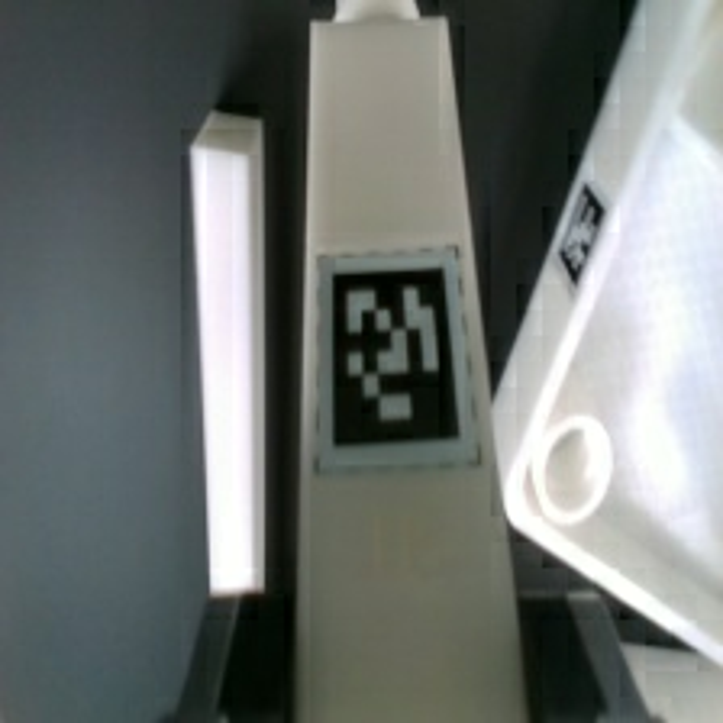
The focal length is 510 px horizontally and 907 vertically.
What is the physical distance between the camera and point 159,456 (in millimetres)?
260

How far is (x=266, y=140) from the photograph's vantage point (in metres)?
0.217

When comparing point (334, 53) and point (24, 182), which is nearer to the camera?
point (334, 53)

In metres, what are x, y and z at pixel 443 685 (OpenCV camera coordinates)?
(0.011, 0.026, 0.071)

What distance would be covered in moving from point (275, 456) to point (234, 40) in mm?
115

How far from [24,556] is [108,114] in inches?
6.06

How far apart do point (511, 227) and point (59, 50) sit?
0.632ft

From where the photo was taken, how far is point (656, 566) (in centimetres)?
26.8

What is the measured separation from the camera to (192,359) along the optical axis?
0.245m

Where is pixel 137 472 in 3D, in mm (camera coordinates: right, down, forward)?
(-118, 34, 262)

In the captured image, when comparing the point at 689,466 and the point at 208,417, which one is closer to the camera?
the point at 208,417

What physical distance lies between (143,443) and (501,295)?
0.181 m

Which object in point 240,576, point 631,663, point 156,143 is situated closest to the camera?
point 156,143

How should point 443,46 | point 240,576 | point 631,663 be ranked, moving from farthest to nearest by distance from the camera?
point 631,663 > point 240,576 > point 443,46

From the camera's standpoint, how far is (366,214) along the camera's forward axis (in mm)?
94

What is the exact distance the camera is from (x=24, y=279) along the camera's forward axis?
0.232 meters

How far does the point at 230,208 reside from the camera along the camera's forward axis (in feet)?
0.635

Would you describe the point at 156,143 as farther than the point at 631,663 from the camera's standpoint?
No

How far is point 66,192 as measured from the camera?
8.73 inches

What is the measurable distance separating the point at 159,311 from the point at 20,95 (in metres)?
0.073

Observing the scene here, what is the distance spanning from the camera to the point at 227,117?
21.1 centimetres

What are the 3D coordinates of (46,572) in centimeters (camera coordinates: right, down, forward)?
(-17.4, 6.7, 27.9)

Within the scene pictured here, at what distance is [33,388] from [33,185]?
0.060 m
